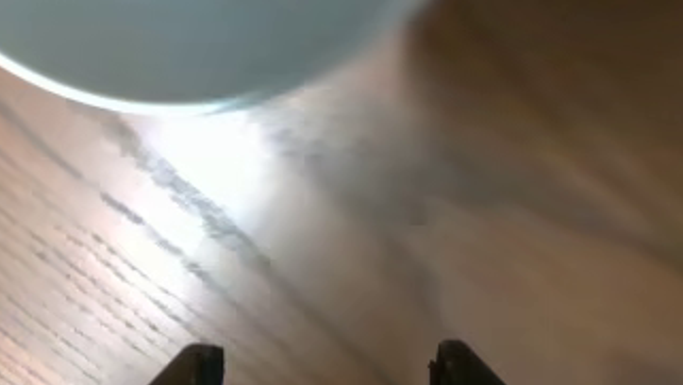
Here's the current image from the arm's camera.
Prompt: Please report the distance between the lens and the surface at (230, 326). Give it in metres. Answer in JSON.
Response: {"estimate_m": 0.198}

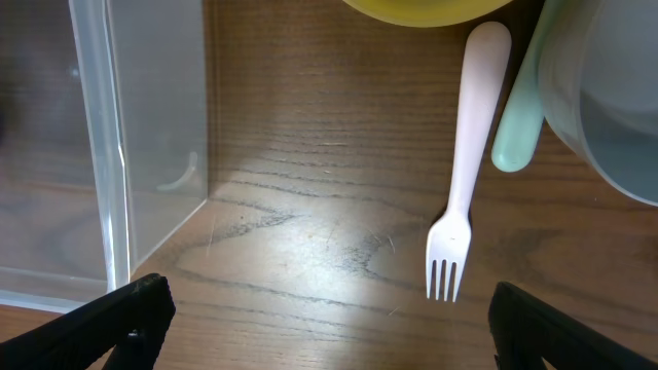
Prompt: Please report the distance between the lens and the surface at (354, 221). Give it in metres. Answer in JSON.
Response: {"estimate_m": 0.214}

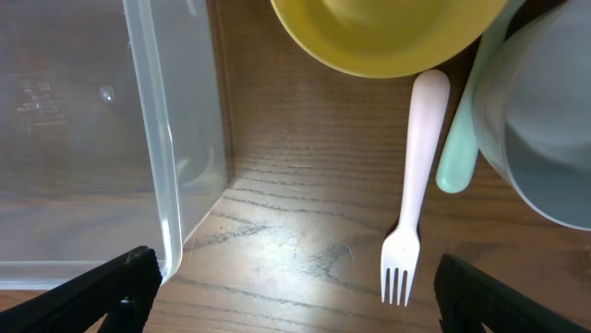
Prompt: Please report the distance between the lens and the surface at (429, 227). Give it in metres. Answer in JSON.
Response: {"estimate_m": 0.209}

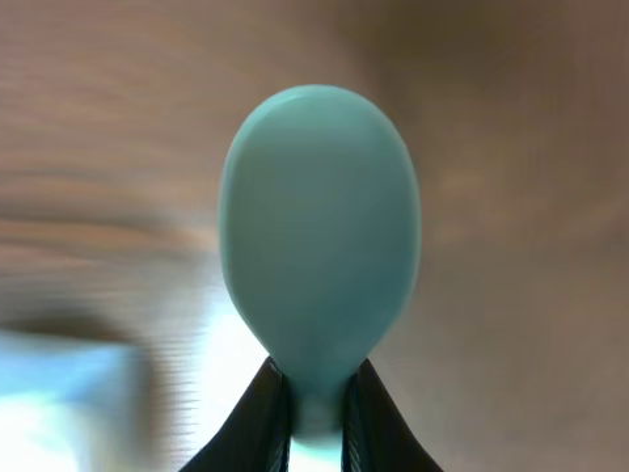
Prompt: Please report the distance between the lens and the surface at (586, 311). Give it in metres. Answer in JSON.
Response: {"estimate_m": 0.234}

